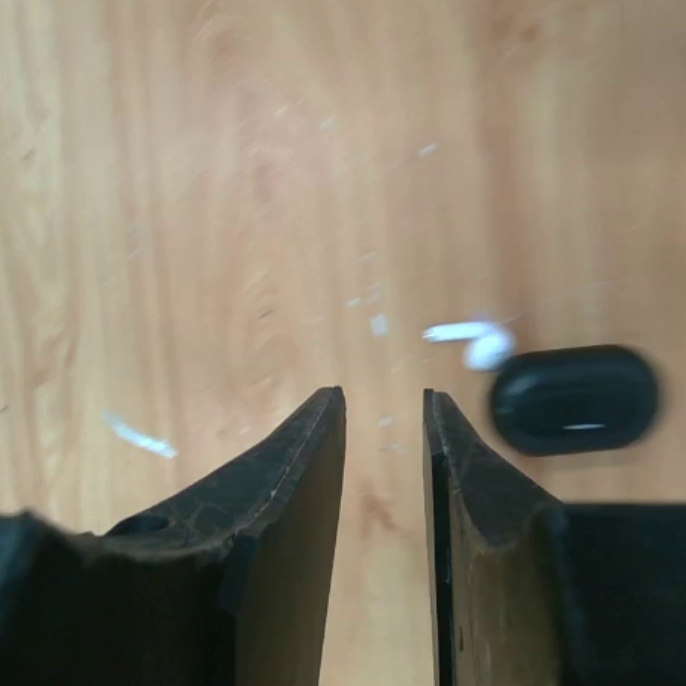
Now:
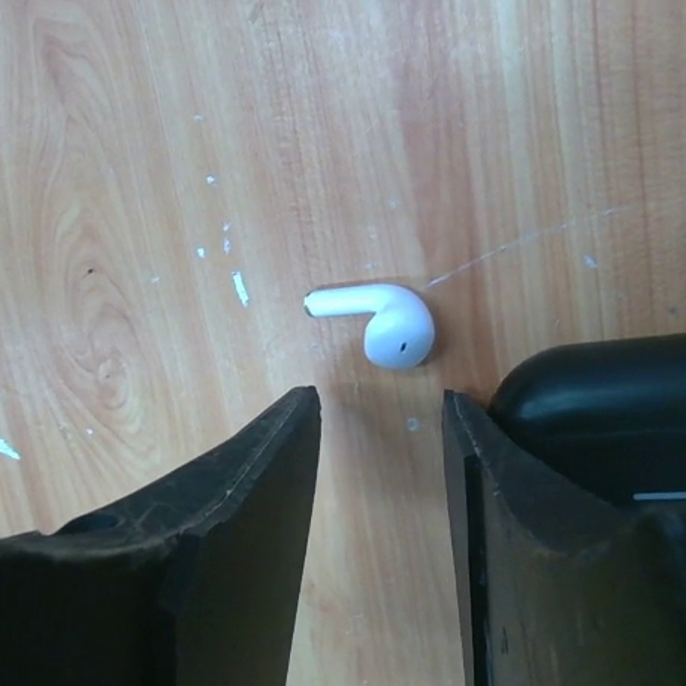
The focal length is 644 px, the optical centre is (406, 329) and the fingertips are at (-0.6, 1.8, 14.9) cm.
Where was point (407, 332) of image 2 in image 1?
[496, 347]
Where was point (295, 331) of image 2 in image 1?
[414, 351]
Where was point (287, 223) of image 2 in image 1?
[415, 285]
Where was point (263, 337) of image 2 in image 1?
[391, 356]
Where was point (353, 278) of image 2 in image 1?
[456, 319]
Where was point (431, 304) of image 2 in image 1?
[515, 332]
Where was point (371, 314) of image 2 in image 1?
[470, 339]
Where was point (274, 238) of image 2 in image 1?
[405, 294]
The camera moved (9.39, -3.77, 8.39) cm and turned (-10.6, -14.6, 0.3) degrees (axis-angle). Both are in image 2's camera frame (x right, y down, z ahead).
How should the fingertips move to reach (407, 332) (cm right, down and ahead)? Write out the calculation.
In image 1: (496, 347)
Lens distortion: small
With the camera's turn undone = (496, 347) rotated by (10.6, 14.6, -0.3) degrees = (676, 222)
Parallax in x = 676 − 407 = 269 px
Pixels from centre = 676 − 406 = 270 px
Depth = (focal length × move right − pixels from centre × move ahead) ÷ parallax = (644 × 9.39 − 270 × 8.39) ÷ 269 = (6047.16 − 2265.3) ÷ 269 = 3781.86 ÷ 269 = 14.1 cm
Right of the camera = (x − centre x) × depth ÷ focal length = (407 − 406) × 14.1 ÷ 644 = 0.0 cm
Down from the camera = (y − centre y) × depth ÷ focal length = (332 − 329) × 14.1 ÷ 644 = 0.1 cm
Offset = (right, down, depth) − fingertips = (0.0, 0.1, 14.1) − (-0.6, 1.8, 14.9) = (0.6, -1.7, -0.8) cm
If I closed now, would that point be between the fingertips? maybe
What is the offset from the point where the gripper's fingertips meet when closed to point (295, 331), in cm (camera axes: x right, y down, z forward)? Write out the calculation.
In image 1: (414, 351)
Lens distortion: small
With the camera's turn undone = (414, 351) rotated by (10.6, 14.6, -0.3) degrees = (584, 229)
Parallax in x = 584 − 295 = 289 px
Pixels from centre = 584 − 406 = 178 px
Depth = (focal length × move right − pixels from centre × move ahead) ÷ parallax = (644 × 9.39 − 178 × 8.39) ÷ 289 = (6047.16 − 1493.42) ÷ 289 = 4553.74 ÷ 289 = 15.8 cm
Right of the camera = (x − centre x) × depth ÷ focal length = (295 − 406) × 15.8 ÷ 644 = -2.7 cm
Down from the camera = (y − centre y) × depth ÷ focal length = (331 − 329) × 15.8 ÷ 644 = 0.0 cm
Offset = (right, down, depth) − fingertips = (-2.7, 0.0, 15.8) − (-0.6, 1.8, 14.9) = (-2.1, -1.8, 0.9) cm
If I closed now, would that point be between the fingertips? no
